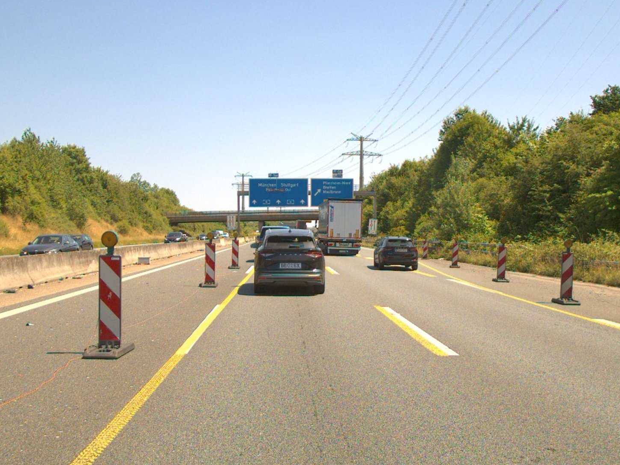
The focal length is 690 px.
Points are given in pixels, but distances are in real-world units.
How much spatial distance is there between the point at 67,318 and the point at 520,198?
36815 mm

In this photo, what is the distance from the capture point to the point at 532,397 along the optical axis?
663cm

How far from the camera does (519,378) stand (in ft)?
24.4

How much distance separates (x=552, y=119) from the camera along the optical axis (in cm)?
4955

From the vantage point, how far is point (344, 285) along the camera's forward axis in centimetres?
2066

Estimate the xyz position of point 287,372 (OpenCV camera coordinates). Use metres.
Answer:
(-0.25, 1.48, 7.70)

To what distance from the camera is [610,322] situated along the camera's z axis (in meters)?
12.9

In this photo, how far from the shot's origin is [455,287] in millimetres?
20974

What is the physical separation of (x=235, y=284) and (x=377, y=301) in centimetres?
625

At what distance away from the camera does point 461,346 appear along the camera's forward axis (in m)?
9.56

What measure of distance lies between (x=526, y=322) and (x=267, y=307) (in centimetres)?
519

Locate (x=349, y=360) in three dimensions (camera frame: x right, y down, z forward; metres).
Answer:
(0.48, 1.47, 8.38)

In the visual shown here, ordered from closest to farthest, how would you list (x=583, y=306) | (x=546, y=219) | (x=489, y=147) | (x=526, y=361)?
(x=526, y=361), (x=583, y=306), (x=546, y=219), (x=489, y=147)

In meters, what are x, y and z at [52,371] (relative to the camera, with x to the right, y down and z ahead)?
(-2.85, 1.46, 7.67)

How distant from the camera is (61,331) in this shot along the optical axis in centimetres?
1046

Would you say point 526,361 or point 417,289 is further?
point 417,289

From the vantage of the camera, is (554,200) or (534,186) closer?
(554,200)

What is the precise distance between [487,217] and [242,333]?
37852mm

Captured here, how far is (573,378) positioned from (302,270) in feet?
31.3

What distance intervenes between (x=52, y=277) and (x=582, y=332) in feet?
50.5

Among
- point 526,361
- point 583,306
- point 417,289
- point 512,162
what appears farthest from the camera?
point 512,162

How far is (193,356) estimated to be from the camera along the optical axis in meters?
8.63

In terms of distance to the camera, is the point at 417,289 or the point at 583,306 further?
the point at 417,289
